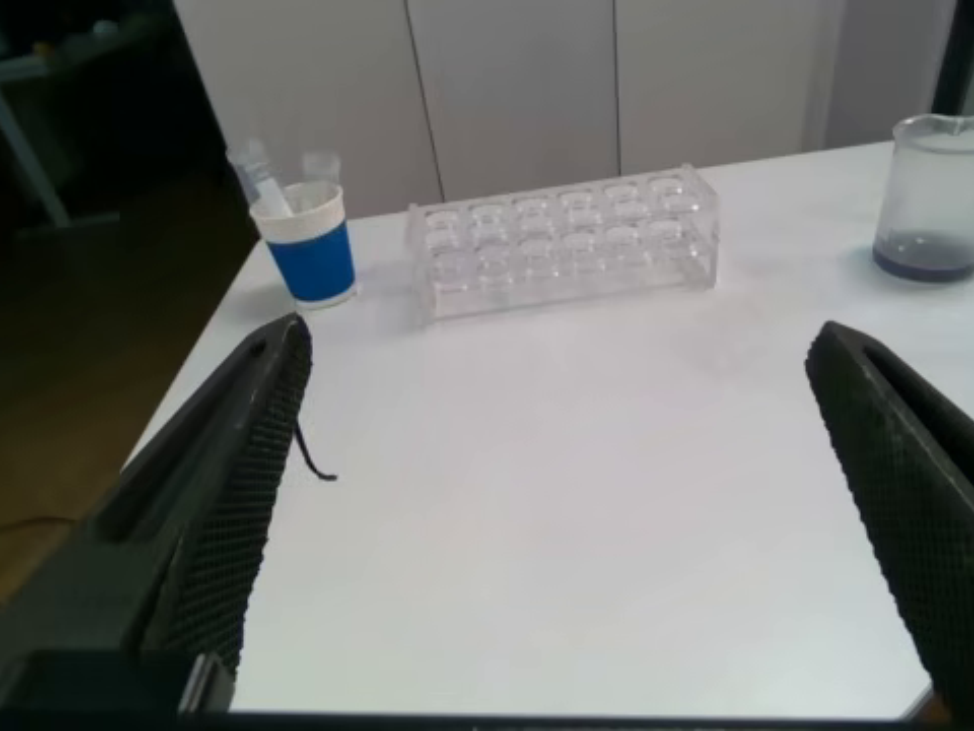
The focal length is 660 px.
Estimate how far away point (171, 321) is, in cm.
222.9
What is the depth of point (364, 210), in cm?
140.1
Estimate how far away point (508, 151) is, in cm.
140.8
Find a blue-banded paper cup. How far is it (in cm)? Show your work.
Location: (303, 236)
Endpoints: (288, 187), (344, 297)
Span in pixels = sqrt((344 - 288)^2 + (297 - 187)^2) = 123 px
Real span: about 10.3 cm
Depth = focal length * real span / span in pixels = 660 * 10.3 / 123 = 55.3 cm
